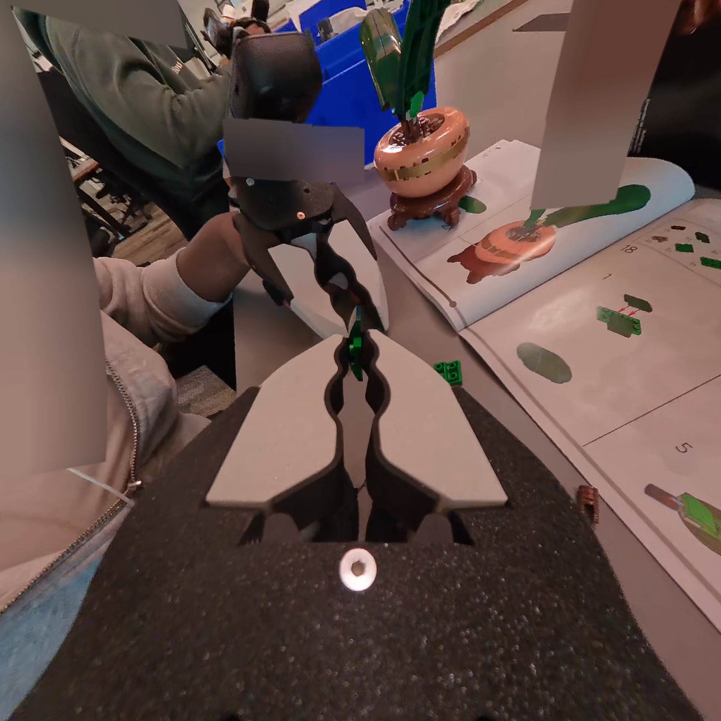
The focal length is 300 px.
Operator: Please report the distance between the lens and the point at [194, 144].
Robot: From where the picture was taken, the point at [194, 144] is about 71.5 cm away.
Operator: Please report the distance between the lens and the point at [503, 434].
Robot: From where the picture was taken, the point at [503, 434] is about 7.9 cm away.
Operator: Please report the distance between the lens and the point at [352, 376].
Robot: From where the picture was taken, the point at [352, 376] is about 23.0 cm away.
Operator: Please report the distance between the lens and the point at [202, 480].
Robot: From where the picture was taken, the point at [202, 480] is about 6.7 cm away.
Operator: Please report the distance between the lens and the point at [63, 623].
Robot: From where the picture was taken, the point at [63, 623] is about 15.6 cm away.
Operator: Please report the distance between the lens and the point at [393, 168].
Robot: From where the picture was taken, the point at [393, 168] is about 25.1 cm away.
